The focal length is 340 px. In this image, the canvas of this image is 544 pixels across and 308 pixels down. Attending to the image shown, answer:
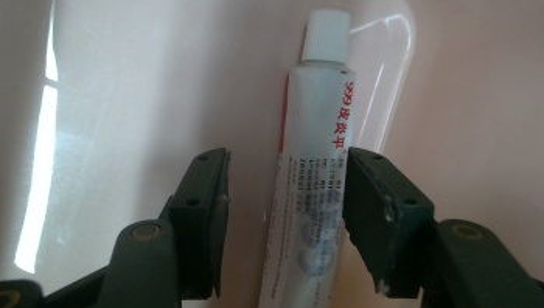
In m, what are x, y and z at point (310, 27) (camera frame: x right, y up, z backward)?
(0.013, 0.044, -0.118)

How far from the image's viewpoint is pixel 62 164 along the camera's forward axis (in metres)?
0.101

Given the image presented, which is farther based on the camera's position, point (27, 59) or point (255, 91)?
point (255, 91)

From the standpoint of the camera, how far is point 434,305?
7.0cm

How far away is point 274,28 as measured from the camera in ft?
0.383

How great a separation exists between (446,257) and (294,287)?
67 millimetres

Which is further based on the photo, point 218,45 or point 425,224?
point 218,45

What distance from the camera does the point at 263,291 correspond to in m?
0.127

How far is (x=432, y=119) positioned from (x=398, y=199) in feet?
0.215

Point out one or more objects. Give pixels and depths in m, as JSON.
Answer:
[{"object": "white tube", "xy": [310, 170], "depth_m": 0.112}]

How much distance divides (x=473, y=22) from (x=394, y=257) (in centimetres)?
8.7

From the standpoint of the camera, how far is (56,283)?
10.6 cm

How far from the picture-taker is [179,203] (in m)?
0.072

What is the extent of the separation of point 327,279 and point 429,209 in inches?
2.40

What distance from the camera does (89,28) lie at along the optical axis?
3.83 inches

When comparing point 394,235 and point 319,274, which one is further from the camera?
point 319,274

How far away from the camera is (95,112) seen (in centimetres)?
10.2

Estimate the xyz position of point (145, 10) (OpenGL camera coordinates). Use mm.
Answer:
(-39, 44, -102)
